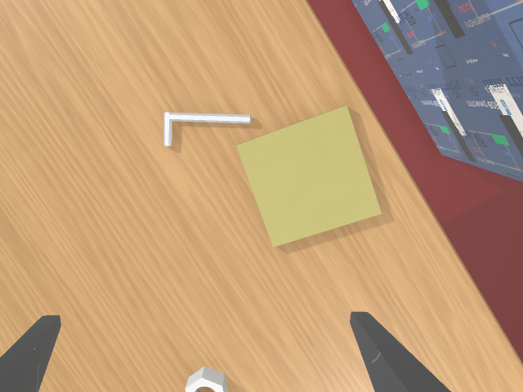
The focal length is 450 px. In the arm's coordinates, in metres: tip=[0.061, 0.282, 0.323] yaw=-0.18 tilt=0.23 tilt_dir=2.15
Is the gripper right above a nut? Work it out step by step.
Nut: at (207, 380)
Where the gripper would land: (252, 178)
Error right in the image ≈ -0.040 m
Error up in the image ≈ -0.203 m
Image right, in the arm's axes = (cos(yaw), sin(yaw)) = (cos(-0.18), sin(-0.18)) = (0.984, -0.179)
Image up, in the arm's axes = (-sin(yaw), cos(yaw)) = (0.179, 0.984)
Move = error right × image right + error up × image up = -0.040 × (0.984, -0.179) + (-0.203) × (0.179, 0.984) = (-0.076, -0.193) m
New position = tip + move = (0.061, 0.282) + (-0.076, -0.193) = (-0.015, 0.089) m
Distance to move = √((-0.076)² + (-0.193)²) = 0.207 m
Lined up (within 0.02 m)? 0.207 ≥ 0.02, so no
